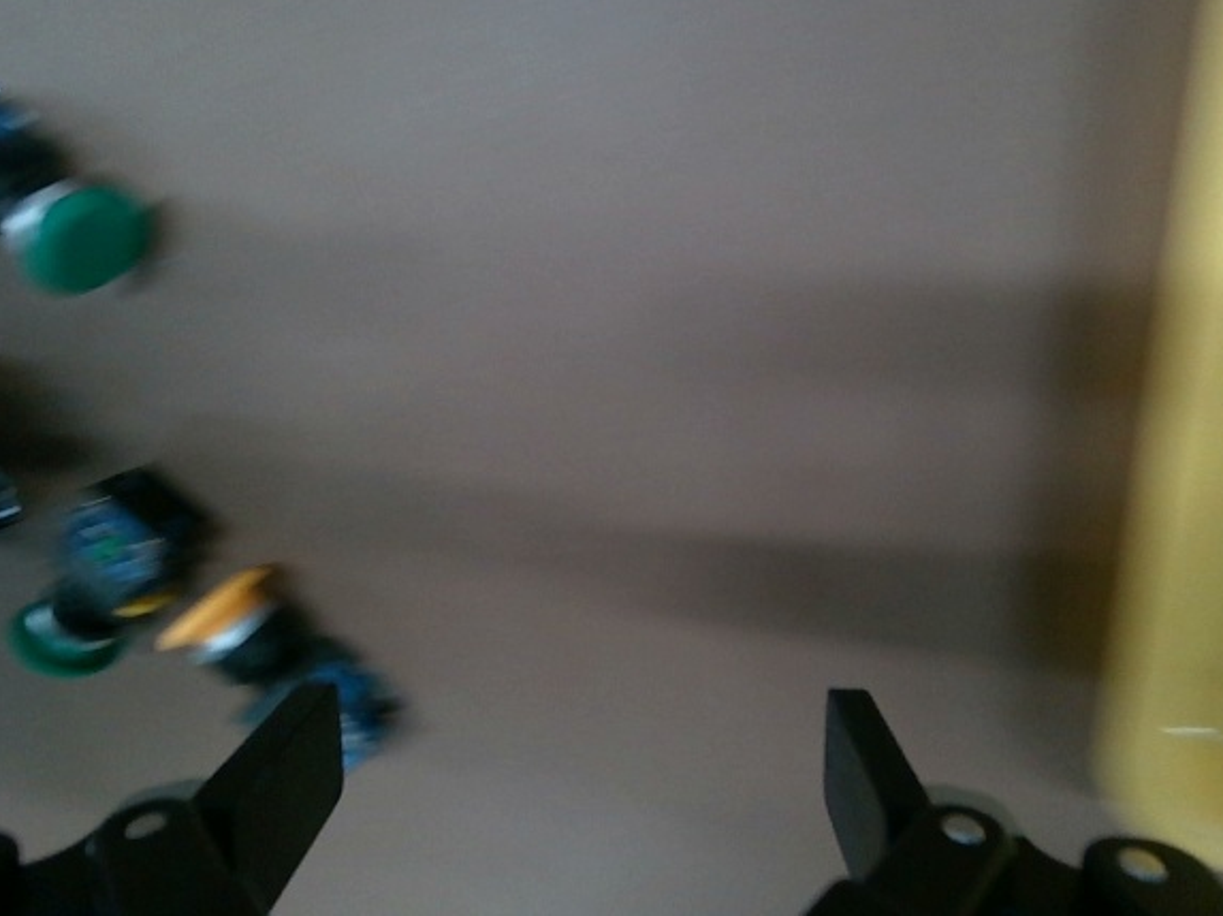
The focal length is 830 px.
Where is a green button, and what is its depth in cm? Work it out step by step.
Position in the image: (92, 233)
Endpoints: (26, 268), (144, 209)
Apparent size = √((144 − 26)² + (268 − 209)²) = 132 px
True size ≈ 4.0 cm
Depth = focal length × true size / apparent size = 830 × 4.0 / 132 = 25.2 cm
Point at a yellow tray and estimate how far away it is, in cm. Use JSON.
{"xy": [1211, 735], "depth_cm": 24.9}
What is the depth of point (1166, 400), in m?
0.23
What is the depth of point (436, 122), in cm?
25.3
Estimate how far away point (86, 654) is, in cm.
31.2
